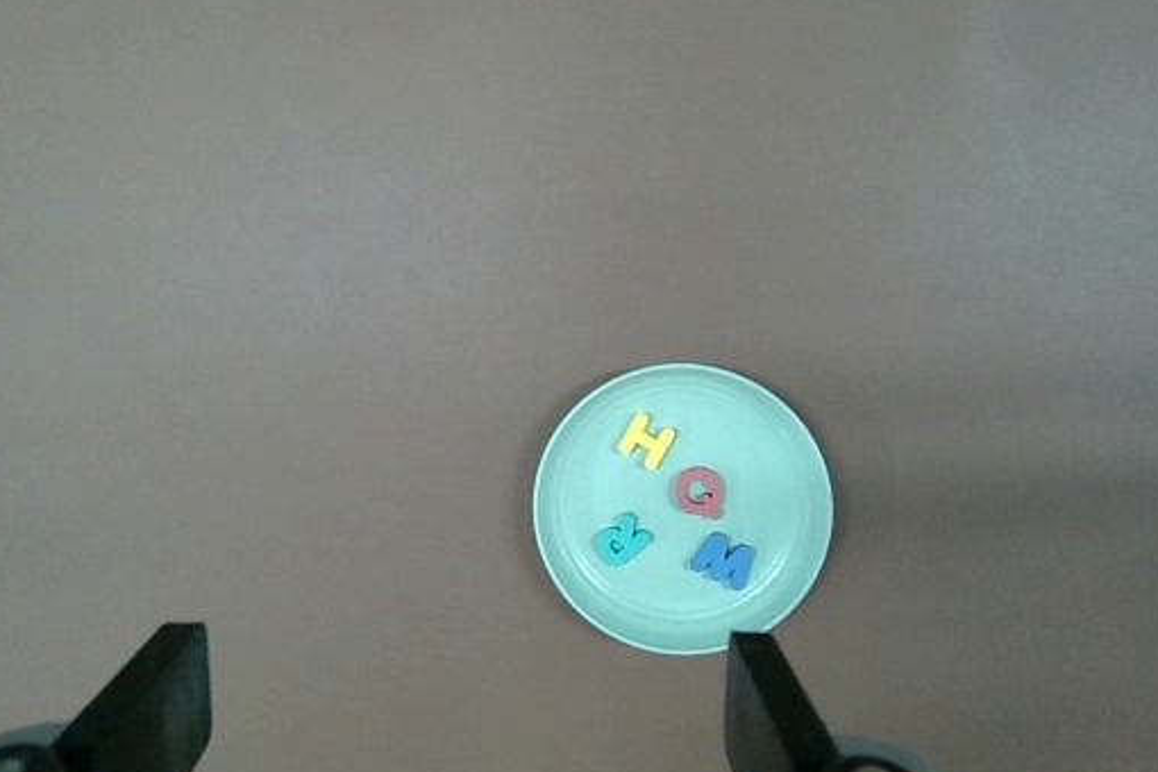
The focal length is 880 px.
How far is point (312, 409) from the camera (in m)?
0.642
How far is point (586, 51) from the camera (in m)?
0.607
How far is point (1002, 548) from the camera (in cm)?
59.7
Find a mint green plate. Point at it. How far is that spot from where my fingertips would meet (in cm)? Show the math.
Where the fingertips would meet: pixel (469, 676), depth ≈ 16.4 cm
Mint green plate: pixel (636, 584), depth ≈ 61.8 cm
Forward = object depth − fingertip depth = 61.8 − 16.4 = 45.4 cm
Right of the fingertips ≈ 8.9 cm
Down from the fingertips ≈ 10.7 cm
Total distance = √(forward² + right² + down²) = √(45.4² + 8.9² + 10.7²) = 47.5 cm
